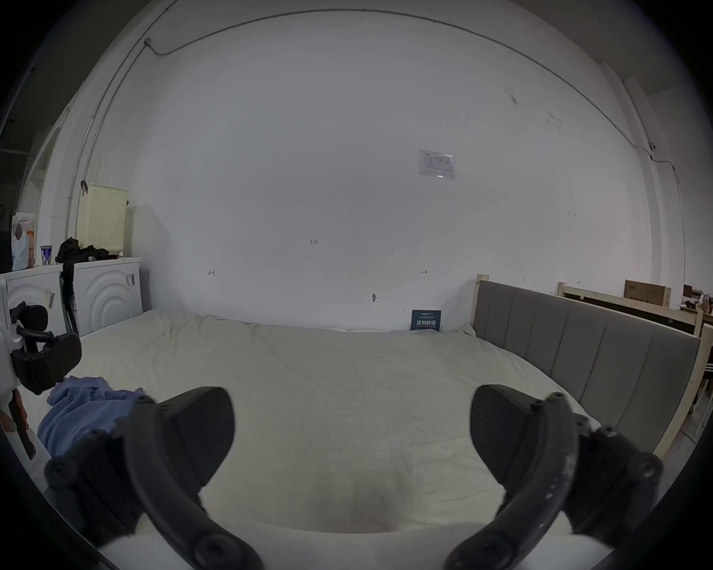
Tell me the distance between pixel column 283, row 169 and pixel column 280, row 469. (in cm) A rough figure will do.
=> 130
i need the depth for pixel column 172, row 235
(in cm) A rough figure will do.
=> 113
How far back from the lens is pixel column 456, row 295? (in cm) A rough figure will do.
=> 122
